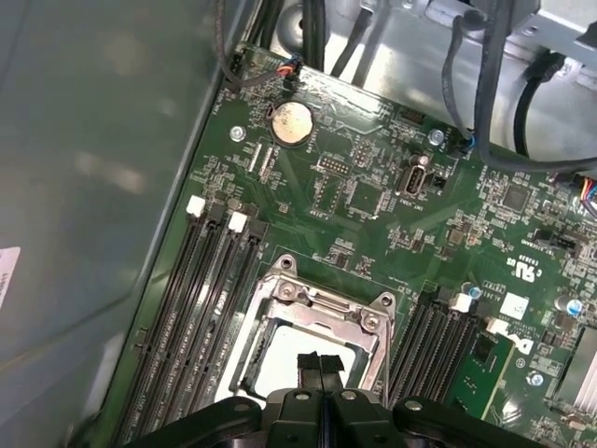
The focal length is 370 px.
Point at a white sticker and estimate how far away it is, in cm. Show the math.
Location: (515, 305)
Opposite edges: (503, 302), (525, 310)
Size in pixels = √((525 − 503)² + (310 − 302)²) = 23 px
Real size ≈ 1.3 cm
Depth = focal length × real size ÷ size in pixels = 370 × 1.3 ÷ 23 = 20.9 cm
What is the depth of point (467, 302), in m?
0.178
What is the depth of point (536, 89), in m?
0.195
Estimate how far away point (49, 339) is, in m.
0.117
